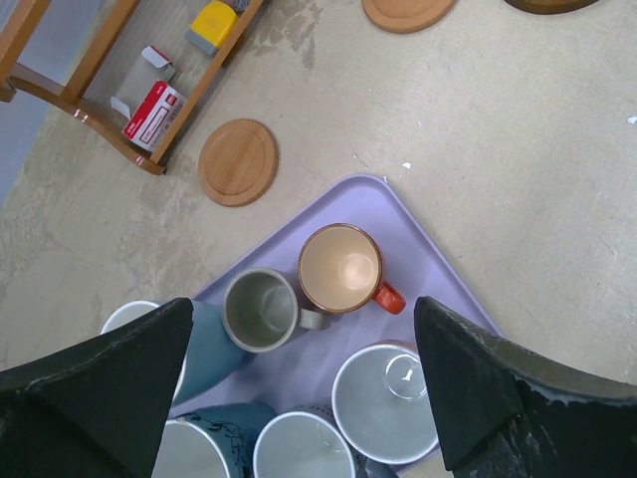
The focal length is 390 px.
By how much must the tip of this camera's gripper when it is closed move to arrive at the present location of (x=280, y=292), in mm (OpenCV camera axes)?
(-30, 20, 197)

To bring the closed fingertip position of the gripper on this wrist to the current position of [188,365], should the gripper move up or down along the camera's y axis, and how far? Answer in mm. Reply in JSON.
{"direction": "down", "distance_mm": 59}

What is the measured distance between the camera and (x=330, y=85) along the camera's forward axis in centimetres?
36.8

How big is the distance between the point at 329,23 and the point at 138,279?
0.331m

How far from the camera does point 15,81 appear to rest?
0.341 meters

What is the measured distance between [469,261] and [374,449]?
0.157 meters

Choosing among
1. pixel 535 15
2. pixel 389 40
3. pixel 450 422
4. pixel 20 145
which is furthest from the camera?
pixel 20 145

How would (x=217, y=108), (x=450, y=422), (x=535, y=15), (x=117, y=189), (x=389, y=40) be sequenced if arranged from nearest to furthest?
(x=450, y=422) < (x=535, y=15) < (x=389, y=40) < (x=217, y=108) < (x=117, y=189)

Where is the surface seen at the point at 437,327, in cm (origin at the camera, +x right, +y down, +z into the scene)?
(3.6, 2.6, 12.1)

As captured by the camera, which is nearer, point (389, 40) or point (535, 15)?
point (535, 15)

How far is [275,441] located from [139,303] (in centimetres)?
13.6

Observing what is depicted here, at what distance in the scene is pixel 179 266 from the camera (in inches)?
15.84

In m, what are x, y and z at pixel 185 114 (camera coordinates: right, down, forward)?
(-0.140, -0.131, 0.392)

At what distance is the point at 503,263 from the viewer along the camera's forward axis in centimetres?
29.7

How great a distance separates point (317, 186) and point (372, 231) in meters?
0.070

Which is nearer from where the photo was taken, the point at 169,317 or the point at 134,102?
the point at 169,317

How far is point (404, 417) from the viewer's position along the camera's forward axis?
273mm

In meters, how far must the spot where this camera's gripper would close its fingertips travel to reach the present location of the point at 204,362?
0.168

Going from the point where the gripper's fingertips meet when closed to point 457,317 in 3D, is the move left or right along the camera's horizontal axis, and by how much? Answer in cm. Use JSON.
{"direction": "right", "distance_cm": 4.9}

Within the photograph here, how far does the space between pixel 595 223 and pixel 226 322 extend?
288mm

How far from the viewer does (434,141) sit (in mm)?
327

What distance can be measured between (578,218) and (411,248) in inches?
4.87

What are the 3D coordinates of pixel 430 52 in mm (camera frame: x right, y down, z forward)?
(94, -167, 338)

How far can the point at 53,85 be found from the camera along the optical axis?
0.428m

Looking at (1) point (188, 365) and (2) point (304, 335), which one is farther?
(2) point (304, 335)

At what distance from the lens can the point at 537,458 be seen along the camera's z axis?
0.219 feet

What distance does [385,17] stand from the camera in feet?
1.148
